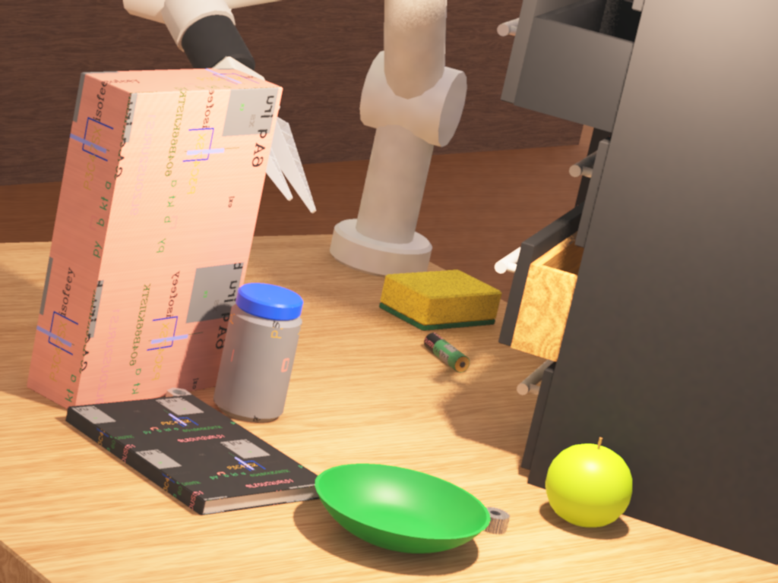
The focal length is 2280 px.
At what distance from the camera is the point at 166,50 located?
19.902ft

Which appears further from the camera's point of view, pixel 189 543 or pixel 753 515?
pixel 753 515

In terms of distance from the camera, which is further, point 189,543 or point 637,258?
point 637,258

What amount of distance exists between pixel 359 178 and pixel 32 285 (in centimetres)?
437.9

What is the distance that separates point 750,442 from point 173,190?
0.54m

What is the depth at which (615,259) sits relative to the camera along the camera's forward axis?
1965 mm

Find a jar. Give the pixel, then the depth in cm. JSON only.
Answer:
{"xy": [258, 352], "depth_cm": 201.3}

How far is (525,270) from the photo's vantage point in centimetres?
200.6

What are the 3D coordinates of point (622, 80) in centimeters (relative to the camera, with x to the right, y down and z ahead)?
(19.9, -17.9, 194.3)

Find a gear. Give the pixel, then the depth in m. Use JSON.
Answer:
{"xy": [498, 521], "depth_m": 1.904}

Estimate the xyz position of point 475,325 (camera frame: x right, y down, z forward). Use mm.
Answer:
(93, 36, 2452)

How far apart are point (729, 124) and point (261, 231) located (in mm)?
4023

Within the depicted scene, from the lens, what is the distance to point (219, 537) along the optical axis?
5.850 feet

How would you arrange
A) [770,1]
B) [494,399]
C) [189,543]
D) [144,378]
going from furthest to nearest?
[494,399]
[144,378]
[770,1]
[189,543]

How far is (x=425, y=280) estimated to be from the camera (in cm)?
244.3

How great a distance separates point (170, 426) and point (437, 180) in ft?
16.05

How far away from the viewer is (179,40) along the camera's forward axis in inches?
94.27

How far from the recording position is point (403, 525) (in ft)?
6.14

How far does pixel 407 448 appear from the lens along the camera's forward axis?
205.8 centimetres
